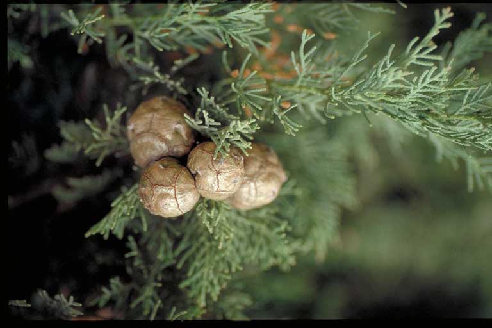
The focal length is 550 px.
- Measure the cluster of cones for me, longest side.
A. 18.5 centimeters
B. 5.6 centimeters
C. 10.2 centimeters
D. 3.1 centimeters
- B
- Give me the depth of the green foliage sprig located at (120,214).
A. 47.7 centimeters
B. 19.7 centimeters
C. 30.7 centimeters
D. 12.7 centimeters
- B
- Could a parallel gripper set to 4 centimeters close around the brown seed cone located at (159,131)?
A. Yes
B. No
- A
